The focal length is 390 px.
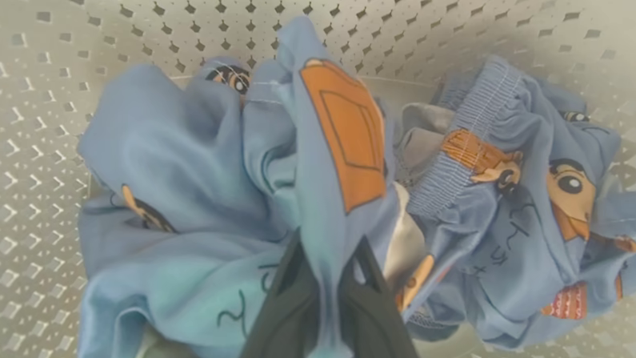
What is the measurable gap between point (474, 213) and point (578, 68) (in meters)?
0.08

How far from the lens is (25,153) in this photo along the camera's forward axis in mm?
141

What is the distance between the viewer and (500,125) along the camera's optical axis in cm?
15.9

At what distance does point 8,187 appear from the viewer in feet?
0.45

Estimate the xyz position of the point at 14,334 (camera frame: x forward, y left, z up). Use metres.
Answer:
(0.142, 0.106, -0.054)

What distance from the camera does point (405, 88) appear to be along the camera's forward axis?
206 mm

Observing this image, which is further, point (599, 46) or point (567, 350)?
point (567, 350)

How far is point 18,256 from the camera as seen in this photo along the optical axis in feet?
0.47

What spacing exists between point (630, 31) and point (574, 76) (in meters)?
0.03

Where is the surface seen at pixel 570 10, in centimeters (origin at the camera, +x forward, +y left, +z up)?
(13.4, -9.1, 6.1)

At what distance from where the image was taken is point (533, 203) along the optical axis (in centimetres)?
14.4

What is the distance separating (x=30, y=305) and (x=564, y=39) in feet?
0.74

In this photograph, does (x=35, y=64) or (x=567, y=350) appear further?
(x=567, y=350)

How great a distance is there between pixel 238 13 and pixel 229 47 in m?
0.03

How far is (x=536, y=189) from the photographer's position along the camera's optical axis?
5.71 inches

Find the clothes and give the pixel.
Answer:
(181, 203)

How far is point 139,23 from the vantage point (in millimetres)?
140
